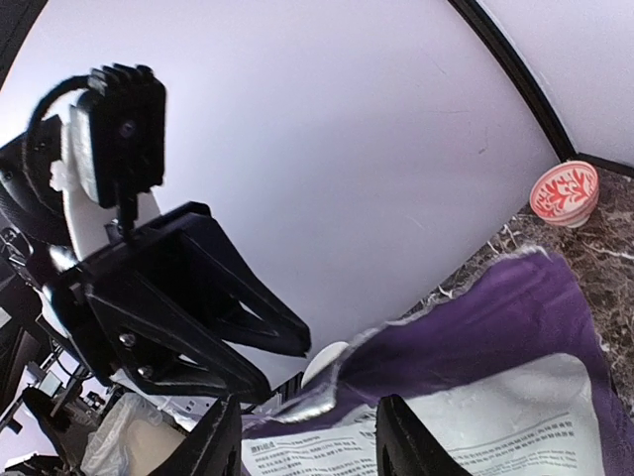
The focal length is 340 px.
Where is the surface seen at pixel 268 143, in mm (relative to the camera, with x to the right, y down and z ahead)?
(-63, -154, 534)

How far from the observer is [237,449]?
8.7 centimetres

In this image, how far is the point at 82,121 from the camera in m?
0.095

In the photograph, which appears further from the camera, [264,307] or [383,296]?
[383,296]

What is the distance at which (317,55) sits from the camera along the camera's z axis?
48.4cm

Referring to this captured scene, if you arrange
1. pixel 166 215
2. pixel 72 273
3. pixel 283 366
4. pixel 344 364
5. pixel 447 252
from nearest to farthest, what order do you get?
pixel 344 364
pixel 72 273
pixel 166 215
pixel 447 252
pixel 283 366

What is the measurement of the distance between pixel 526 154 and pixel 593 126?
5.97 inches

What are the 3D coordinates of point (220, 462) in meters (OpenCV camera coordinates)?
(-0.022, 0.056, 0.070)

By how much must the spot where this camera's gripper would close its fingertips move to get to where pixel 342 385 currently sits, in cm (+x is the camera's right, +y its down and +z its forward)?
(1.2, 0.0, 1.9)

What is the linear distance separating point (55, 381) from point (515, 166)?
386.3 cm

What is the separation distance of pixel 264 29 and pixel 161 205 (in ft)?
1.146

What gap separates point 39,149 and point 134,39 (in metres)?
0.458

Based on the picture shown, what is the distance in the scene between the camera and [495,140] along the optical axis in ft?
1.735

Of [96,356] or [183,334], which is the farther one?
[96,356]

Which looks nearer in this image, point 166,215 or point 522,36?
point 166,215

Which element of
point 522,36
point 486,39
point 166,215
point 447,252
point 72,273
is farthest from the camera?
point 447,252

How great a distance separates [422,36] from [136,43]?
48.2 cm

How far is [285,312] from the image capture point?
132 mm

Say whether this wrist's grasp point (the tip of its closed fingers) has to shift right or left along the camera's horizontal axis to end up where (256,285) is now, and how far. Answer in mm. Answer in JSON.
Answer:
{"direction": "left", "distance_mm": 22}

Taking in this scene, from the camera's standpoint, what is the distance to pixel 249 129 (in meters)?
0.525

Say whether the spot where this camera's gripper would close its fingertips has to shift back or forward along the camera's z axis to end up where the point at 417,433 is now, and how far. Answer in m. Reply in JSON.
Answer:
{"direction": "back", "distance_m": 0.025}

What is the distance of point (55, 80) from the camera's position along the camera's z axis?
475 mm

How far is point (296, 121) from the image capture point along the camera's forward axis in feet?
1.711

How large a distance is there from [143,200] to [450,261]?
0.576 m

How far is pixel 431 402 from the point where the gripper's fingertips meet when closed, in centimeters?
5.4

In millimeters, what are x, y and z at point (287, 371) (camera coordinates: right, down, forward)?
(-45, 294, 716)

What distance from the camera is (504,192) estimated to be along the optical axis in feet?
1.844
